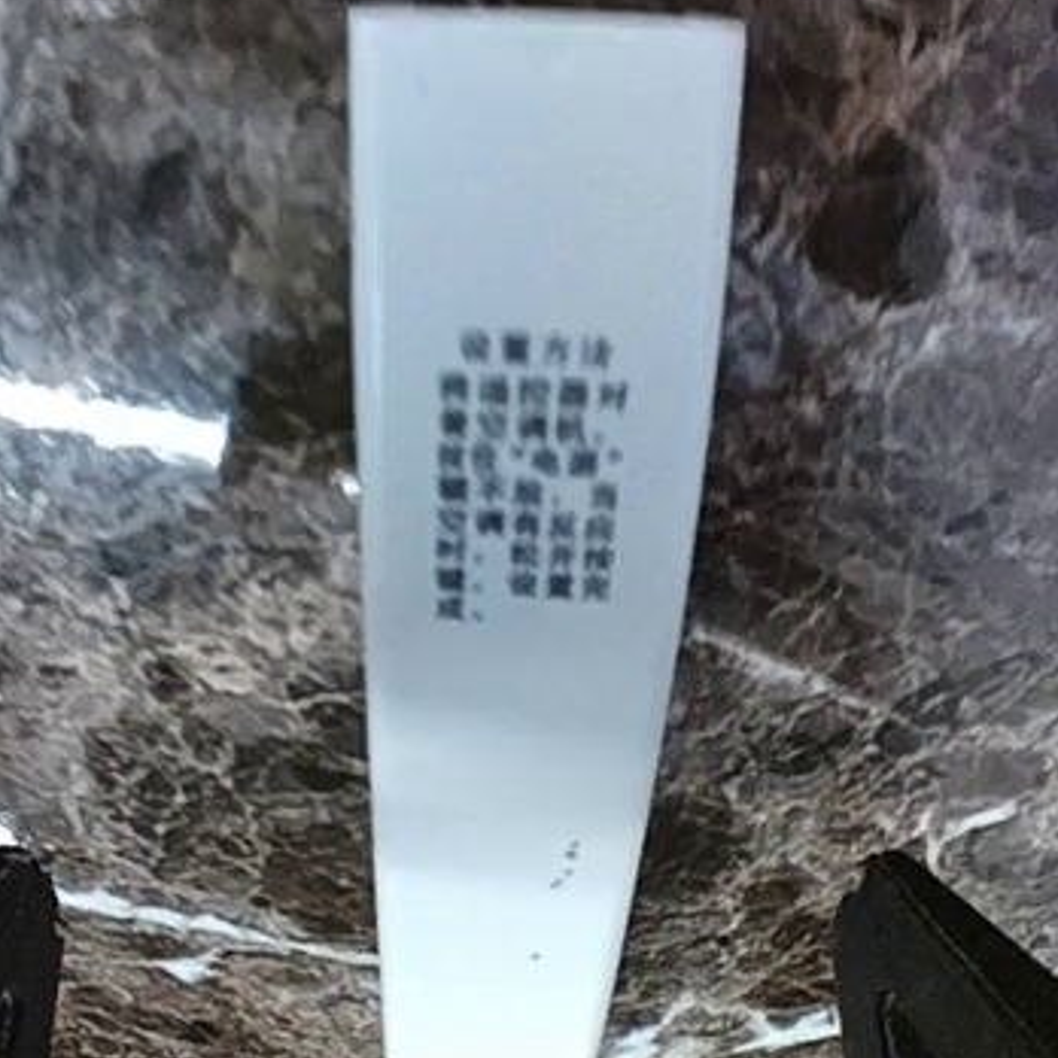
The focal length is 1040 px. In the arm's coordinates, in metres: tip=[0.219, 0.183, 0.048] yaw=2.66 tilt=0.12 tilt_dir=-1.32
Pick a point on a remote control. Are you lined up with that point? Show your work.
Remote control: pixel (539, 576)
Where the gripper would land: (458, 858)
Gap right in the image ≈ 0.008 m
Gap up in the image ≈ 0.037 m
Image right, in the arm's axes = (cos(yaw), sin(yaw)) = (cos(2.66), sin(2.66)) = (-0.886, 0.463)
Image up, in the arm's axes = (-sin(yaw), cos(yaw)) = (-0.463, -0.886)
Move = gap right × image right + gap up × image up = 0.008 × (-0.886, 0.463) + 0.037 × (-0.463, -0.886) = (-0.024, -0.029) m
Goal = tip + move = (0.219, 0.183) + (-0.024, -0.029) = (0.195, 0.154) m
Distance to move = √((-0.024)² + (-0.029)²) = 0.038 m
Lined up (within 0.02 m)? 0.038 ≥ 0.02, so no
